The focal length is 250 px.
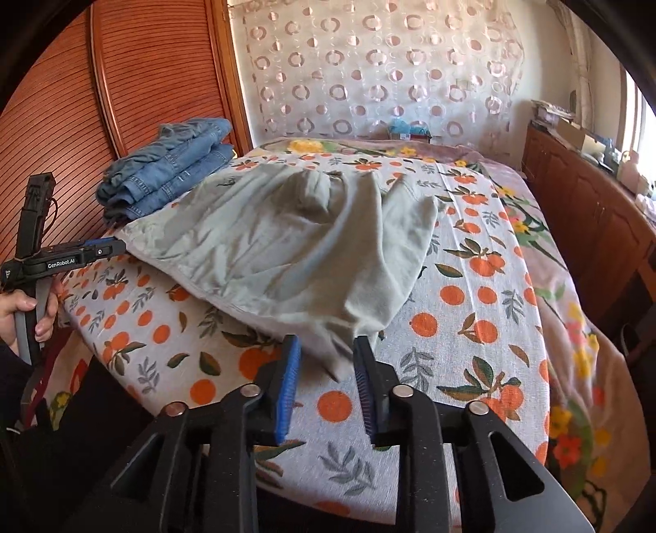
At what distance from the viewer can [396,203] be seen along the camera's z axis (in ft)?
0.927

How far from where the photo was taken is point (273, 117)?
1.967 metres

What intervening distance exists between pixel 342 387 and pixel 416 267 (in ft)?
0.403

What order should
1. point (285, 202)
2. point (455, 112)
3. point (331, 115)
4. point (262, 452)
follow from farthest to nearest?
point (331, 115) → point (455, 112) → point (285, 202) → point (262, 452)

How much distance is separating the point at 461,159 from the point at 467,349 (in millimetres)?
1312

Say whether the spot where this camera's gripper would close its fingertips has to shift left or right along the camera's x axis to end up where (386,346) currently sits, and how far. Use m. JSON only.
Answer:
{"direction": "right", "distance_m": 0.042}

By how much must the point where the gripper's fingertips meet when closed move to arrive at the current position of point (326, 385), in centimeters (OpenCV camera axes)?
(0.0, 3.0, 3.4)

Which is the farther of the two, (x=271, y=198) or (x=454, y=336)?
(x=271, y=198)

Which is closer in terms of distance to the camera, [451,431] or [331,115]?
[451,431]

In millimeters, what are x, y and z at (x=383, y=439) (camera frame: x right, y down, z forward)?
(18, 47, 67)

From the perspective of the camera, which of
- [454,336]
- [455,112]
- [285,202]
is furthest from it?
[455,112]

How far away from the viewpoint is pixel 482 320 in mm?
181

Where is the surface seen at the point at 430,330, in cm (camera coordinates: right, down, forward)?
(7.9, 3.5, 18.3)

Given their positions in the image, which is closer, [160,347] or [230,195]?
[160,347]

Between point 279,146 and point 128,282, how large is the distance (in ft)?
4.101

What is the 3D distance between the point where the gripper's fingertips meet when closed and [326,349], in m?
0.036

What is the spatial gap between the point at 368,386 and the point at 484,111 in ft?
7.173

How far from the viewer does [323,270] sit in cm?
23.1

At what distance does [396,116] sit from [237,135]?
123.8 cm

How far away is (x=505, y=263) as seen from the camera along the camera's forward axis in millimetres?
222

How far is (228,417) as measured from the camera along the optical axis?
6.5 cm

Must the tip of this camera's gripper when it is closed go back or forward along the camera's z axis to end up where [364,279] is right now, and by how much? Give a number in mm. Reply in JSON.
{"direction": "forward", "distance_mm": 75}

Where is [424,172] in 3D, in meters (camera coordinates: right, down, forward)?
(0.165, -0.185, 0.382)

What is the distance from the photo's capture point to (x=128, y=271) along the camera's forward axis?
0.278 meters

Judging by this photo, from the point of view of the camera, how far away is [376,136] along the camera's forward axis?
1845 millimetres

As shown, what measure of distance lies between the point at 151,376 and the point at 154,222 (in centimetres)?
25.3

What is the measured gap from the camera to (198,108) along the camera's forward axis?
3.010 ft
